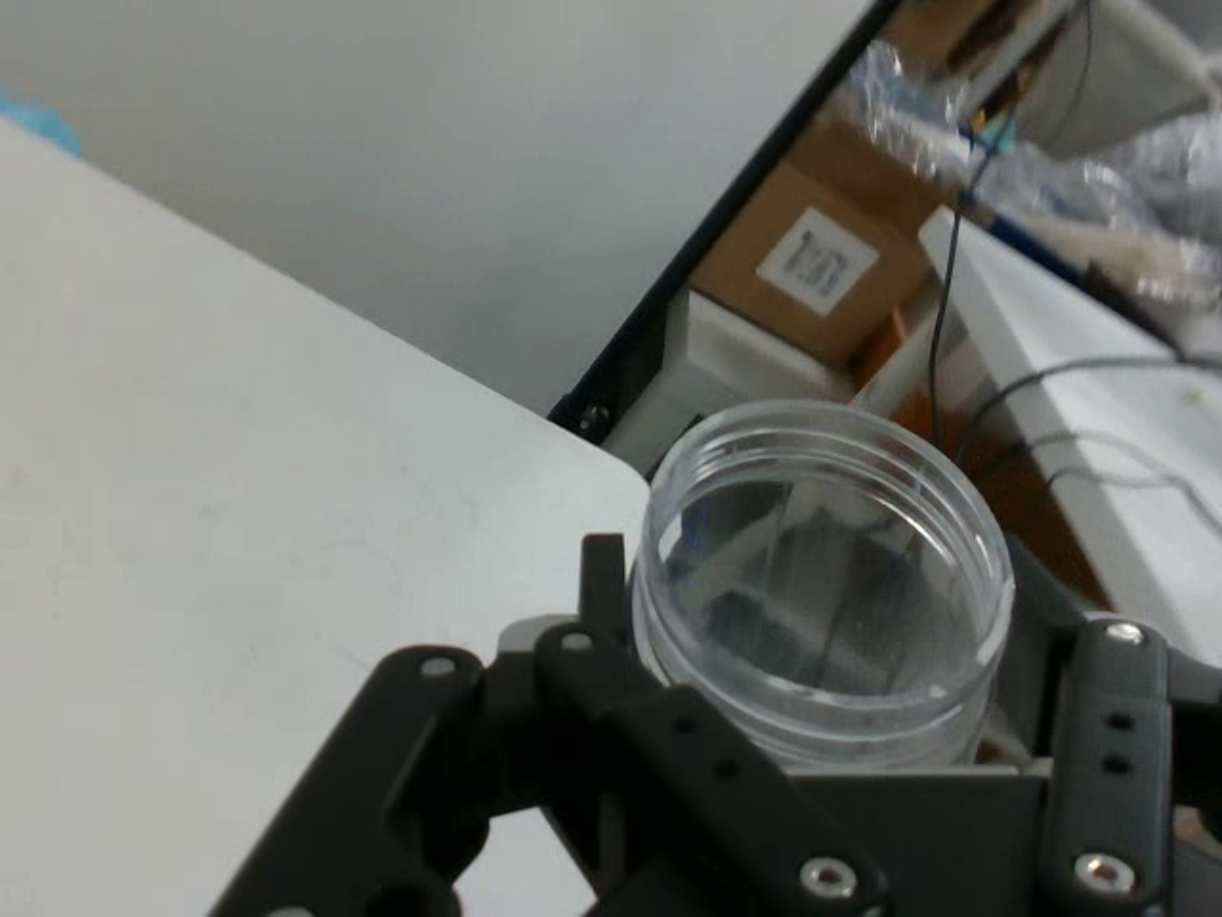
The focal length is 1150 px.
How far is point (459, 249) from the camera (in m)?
1.152
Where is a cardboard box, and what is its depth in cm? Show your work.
Pixel: (821, 256)
Edges: (769, 329), (897, 162)
Size in pixels = sqrt((897 - 769)**2 + (329 - 162)**2) = 210 px
Physical size ~ 23.7 cm
Distance = focal length * physical size / size in pixels = 1150 * 23.7 / 210 = 129.8 cm
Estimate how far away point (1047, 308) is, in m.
1.045
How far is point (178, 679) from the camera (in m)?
0.508
